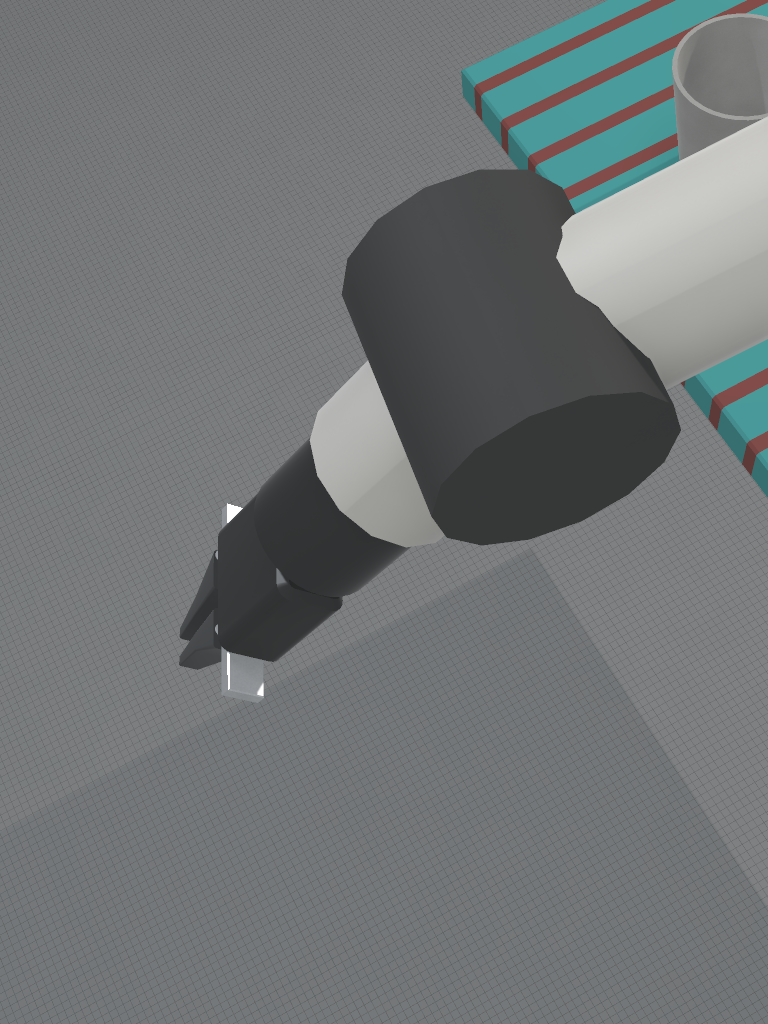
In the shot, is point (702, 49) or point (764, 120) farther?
point (702, 49)

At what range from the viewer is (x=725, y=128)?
90.8 cm

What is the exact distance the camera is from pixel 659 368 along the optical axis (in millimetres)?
466

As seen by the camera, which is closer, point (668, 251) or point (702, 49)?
point (668, 251)

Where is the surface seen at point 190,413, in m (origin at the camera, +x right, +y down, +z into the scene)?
(-0.250, -0.127, 1.950)

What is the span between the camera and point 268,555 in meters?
0.549

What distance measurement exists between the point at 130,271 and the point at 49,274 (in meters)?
0.114

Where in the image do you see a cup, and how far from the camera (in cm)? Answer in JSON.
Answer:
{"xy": [720, 80], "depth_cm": 97.2}

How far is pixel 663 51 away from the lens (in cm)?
105.6

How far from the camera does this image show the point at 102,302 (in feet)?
6.703

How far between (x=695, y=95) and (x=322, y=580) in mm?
564

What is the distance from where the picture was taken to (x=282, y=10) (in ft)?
7.391

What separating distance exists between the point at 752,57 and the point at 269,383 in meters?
1.081

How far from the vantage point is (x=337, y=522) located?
522 mm

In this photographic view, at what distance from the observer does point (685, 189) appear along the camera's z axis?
0.459 m

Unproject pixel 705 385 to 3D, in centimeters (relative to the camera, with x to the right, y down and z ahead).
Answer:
(19.9, -7.8, 93.4)

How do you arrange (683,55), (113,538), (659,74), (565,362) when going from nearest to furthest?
(565,362) < (683,55) < (659,74) < (113,538)

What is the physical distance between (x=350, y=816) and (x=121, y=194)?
95.8 cm
